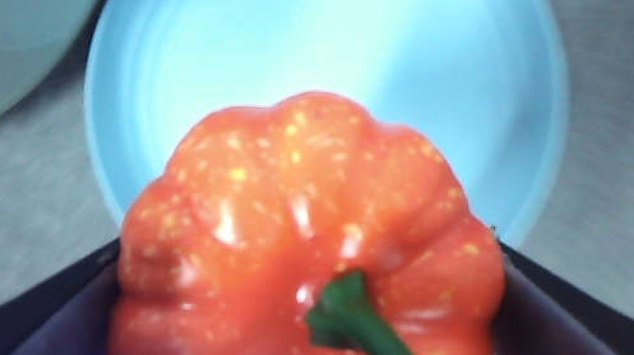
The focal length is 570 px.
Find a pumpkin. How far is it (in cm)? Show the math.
Pixel: (303, 263)
Endpoints: (119, 269), (503, 269)
Size in the image = 503 − 119 = 384 px
Real size ≈ 6.9 cm
Distance from the camera = focal length × real size ÷ size in the image = 570 × 6.9 ÷ 384 = 10.2 cm
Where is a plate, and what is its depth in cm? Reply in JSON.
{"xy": [328, 5], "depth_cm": 26.7}
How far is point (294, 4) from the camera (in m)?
0.268
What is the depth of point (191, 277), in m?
0.093
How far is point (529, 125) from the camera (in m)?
0.247
